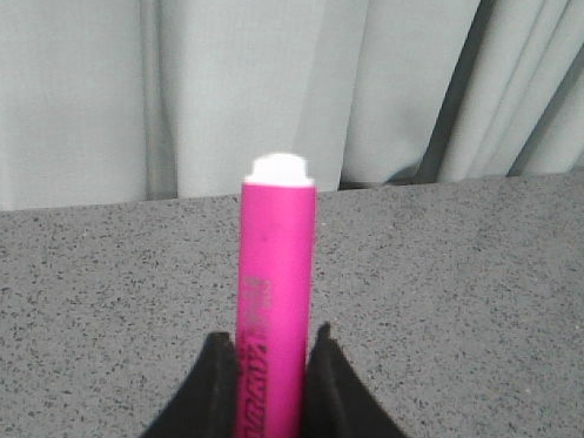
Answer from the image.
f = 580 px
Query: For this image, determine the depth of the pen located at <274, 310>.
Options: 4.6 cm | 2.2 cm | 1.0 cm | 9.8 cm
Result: 9.8 cm
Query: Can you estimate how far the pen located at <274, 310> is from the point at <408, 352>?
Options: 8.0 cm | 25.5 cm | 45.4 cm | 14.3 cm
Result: 25.5 cm
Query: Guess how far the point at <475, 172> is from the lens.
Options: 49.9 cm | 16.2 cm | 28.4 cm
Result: 49.9 cm
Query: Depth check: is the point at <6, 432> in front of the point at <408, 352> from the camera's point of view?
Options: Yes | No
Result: Yes
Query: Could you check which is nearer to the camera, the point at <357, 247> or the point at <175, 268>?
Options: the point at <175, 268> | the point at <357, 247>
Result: the point at <175, 268>
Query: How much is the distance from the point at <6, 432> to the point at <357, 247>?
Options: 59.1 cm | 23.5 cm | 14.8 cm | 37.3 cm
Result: 23.5 cm
